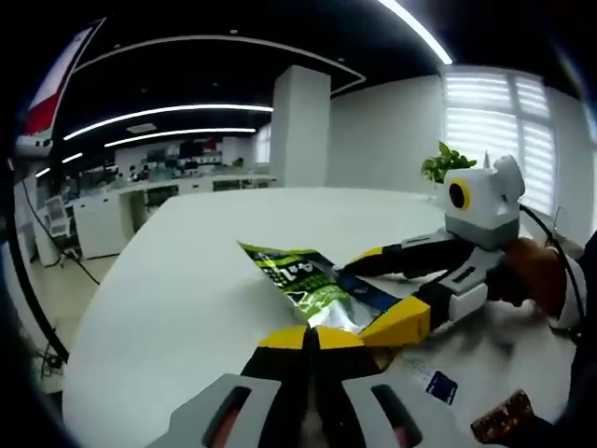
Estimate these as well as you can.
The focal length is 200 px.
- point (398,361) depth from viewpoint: 10.3 cm
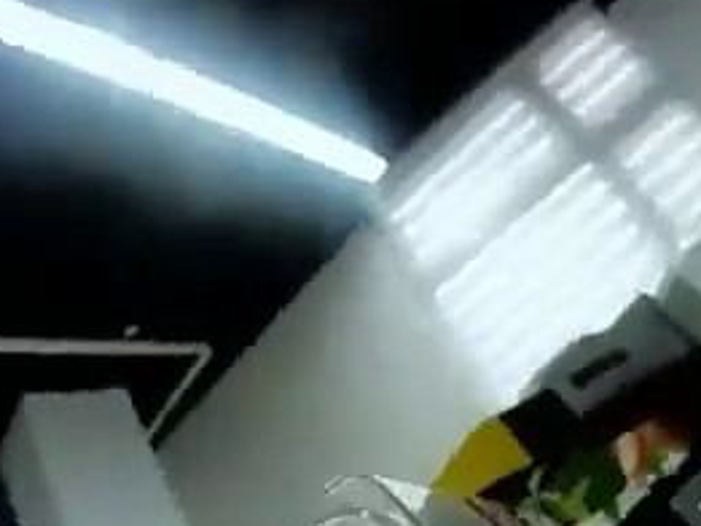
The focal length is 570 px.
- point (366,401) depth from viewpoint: 301.7 cm
